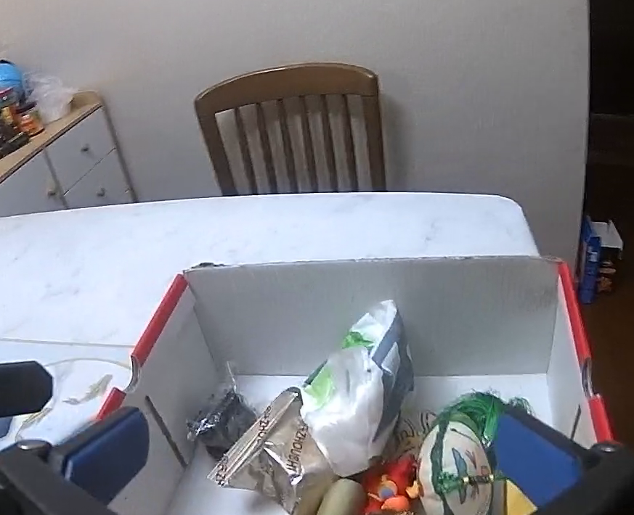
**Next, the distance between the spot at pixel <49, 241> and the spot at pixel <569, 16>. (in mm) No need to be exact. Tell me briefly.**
Best guess: 1106 mm.

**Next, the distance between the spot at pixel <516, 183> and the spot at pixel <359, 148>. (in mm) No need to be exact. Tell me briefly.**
Best guess: 391 mm.

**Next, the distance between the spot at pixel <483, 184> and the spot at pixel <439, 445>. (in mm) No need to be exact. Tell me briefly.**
Best guess: 1070 mm.

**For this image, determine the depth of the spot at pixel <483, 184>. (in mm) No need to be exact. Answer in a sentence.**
The spot at pixel <483, 184> sits about 1249 mm away.

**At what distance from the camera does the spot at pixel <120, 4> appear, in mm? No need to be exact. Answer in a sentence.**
The spot at pixel <120, 4> sits about 1103 mm away.

